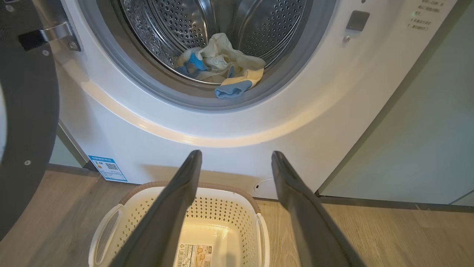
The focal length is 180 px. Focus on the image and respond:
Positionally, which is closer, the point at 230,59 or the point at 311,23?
the point at 311,23

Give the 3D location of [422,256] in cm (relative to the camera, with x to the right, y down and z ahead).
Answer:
(52.3, 36.4, 47.7)

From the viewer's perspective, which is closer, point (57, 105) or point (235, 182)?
point (57, 105)

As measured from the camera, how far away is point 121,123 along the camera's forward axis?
346mm

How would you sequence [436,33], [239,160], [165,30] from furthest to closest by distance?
1. [165,30]
2. [239,160]
3. [436,33]

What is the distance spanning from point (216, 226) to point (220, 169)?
167 millimetres

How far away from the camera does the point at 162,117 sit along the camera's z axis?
354mm

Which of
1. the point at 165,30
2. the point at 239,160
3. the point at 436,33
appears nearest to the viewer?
the point at 436,33

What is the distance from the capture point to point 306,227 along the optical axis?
0.221ft

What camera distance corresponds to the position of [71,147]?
410 millimetres

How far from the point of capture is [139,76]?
300mm

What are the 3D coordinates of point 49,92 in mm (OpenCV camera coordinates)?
(-264, -51, 242)

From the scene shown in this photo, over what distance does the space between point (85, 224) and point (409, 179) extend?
848 mm

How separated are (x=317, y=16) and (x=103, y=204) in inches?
26.08

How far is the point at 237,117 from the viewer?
34.8 centimetres

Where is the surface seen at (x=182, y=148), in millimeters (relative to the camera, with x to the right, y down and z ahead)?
(-118, 43, 391)

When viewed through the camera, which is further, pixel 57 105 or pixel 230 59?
pixel 230 59

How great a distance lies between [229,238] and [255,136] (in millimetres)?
288

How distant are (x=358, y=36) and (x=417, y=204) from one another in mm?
691

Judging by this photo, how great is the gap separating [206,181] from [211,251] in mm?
169

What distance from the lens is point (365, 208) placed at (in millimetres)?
566

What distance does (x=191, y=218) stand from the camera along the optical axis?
1.560ft

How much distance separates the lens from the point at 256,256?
1.119 feet
